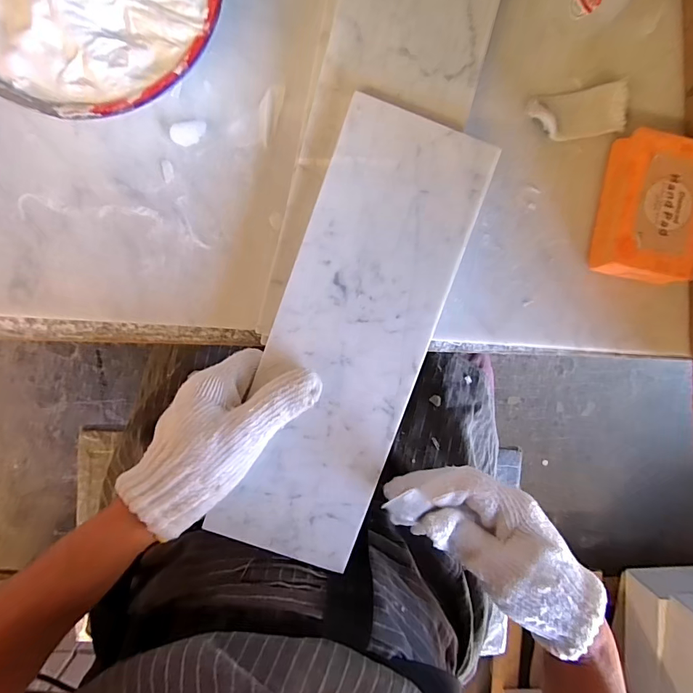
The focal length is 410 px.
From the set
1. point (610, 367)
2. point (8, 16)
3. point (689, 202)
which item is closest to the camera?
point (8, 16)

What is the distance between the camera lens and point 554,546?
0.26 meters

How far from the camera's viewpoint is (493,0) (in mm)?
276

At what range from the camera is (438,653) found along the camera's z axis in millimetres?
296

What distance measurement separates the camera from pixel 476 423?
398 mm

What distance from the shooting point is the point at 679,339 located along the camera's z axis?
0.31 metres

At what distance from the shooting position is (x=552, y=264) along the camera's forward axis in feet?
1.01

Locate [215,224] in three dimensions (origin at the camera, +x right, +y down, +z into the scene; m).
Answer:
(-0.094, -0.087, 0.294)

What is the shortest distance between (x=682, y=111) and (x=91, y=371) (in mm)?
1229

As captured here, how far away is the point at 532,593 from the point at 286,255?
261 mm

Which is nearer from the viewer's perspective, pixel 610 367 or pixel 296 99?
pixel 296 99

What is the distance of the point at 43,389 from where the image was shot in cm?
107.9

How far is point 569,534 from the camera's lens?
3.629 ft

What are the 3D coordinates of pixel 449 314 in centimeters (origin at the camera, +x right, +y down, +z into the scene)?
(7.6, -2.4, 30.5)

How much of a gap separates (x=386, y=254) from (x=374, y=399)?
0.10 meters

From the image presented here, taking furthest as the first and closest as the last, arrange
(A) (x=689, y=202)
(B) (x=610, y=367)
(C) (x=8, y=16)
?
1. (B) (x=610, y=367)
2. (A) (x=689, y=202)
3. (C) (x=8, y=16)

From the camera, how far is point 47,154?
284mm

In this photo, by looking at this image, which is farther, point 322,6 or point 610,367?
point 610,367

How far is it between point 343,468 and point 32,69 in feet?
1.00

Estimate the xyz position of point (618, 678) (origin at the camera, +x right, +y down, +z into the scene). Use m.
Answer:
(0.164, 0.201, 0.248)

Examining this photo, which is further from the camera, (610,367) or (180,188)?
(610,367)

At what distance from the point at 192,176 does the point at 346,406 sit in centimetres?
19.4

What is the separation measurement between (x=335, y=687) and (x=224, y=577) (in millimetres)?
97
